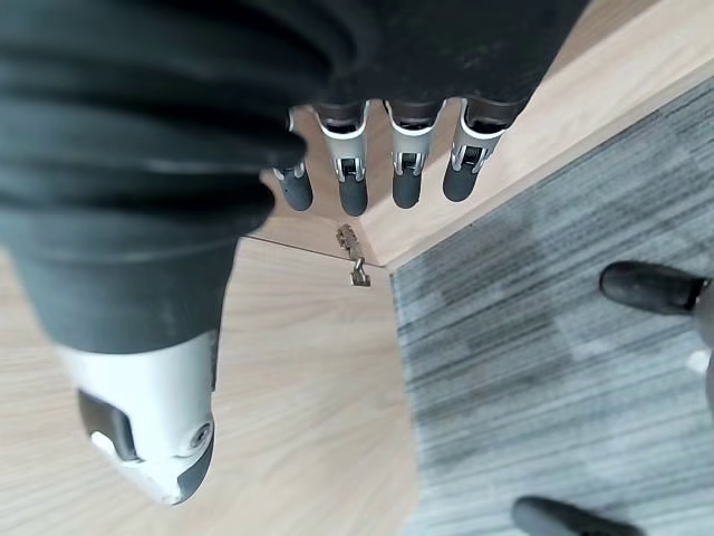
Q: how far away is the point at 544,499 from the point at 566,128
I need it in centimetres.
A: 57.6 centimetres.
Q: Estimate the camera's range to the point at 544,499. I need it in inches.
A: 22.3 inches.
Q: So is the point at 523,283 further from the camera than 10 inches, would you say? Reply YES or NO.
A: YES.
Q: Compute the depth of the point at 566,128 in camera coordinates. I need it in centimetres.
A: 51.2 centimetres.
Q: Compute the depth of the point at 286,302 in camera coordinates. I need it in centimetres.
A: 38.7 centimetres.
